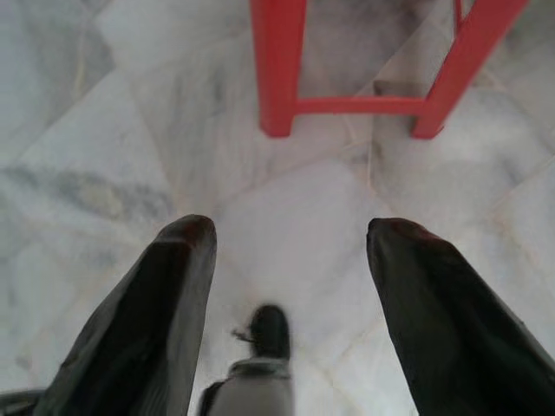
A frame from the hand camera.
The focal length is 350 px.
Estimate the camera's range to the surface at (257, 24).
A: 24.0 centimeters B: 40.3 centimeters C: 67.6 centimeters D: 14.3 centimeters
B
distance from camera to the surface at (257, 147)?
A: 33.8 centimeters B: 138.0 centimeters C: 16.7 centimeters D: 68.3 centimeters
D
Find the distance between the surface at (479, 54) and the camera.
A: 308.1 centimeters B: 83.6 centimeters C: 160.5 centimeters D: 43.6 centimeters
D
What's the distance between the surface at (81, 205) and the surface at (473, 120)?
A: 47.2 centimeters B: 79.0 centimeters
B
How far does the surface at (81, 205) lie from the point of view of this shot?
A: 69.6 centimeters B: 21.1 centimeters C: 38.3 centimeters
A
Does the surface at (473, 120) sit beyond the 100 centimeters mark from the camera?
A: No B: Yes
A
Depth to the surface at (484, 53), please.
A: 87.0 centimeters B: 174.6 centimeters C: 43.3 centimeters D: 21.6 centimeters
C
